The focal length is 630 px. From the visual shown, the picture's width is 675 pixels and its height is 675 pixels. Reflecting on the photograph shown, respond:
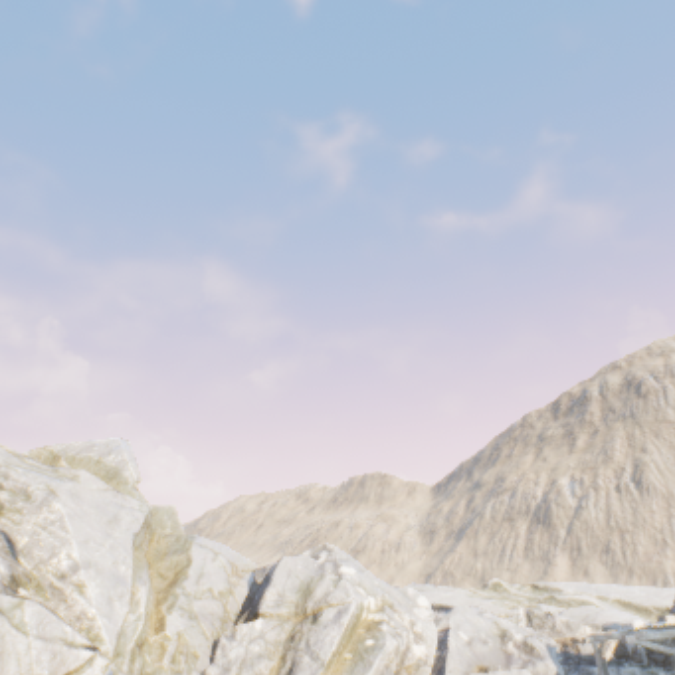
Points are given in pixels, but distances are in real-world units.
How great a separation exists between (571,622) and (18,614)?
21.8 metres

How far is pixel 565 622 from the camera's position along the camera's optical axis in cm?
2803

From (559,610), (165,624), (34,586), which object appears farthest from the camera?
(559,610)

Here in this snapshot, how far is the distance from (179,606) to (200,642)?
4.73 ft

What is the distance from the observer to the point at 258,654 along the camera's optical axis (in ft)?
73.3

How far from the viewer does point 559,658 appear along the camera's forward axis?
84.0 feet

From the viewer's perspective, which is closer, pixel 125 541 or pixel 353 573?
pixel 125 541

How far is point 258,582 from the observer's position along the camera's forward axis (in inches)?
1081

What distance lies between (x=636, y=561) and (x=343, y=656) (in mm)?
58673

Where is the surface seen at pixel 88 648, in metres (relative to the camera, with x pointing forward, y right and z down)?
(19.42, -6.82, 8.76)

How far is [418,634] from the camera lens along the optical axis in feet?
78.4

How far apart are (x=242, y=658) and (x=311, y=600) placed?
10.5 feet

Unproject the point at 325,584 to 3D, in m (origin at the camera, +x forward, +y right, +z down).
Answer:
(24.84, -0.20, 9.40)

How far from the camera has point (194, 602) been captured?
2440 cm

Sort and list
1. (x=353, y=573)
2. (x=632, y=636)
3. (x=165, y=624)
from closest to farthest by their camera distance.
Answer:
1. (x=632, y=636)
2. (x=165, y=624)
3. (x=353, y=573)

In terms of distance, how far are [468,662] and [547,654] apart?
151 inches

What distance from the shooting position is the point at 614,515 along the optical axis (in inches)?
3021

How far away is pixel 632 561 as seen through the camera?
68.6 metres

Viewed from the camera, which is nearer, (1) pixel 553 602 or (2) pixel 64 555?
(2) pixel 64 555

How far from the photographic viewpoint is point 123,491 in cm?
2683

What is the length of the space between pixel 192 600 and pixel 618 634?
1479cm

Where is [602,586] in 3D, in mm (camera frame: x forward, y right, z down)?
(38006, 16604, 15389)

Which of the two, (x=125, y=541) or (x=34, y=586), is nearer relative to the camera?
(x=34, y=586)
